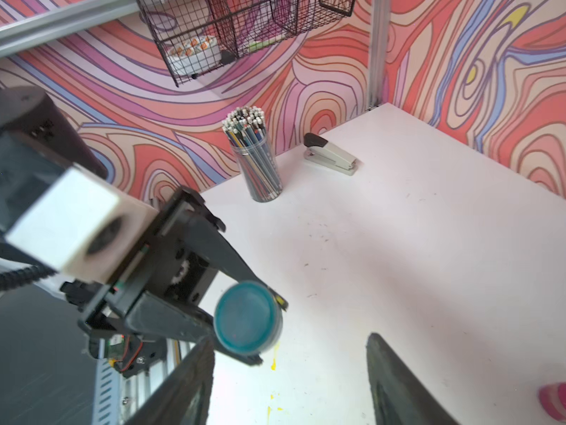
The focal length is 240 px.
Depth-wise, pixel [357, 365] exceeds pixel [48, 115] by 179 millimeters.
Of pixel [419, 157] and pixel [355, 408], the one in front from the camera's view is pixel [355, 408].
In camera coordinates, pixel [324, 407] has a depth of 314 millimeters.
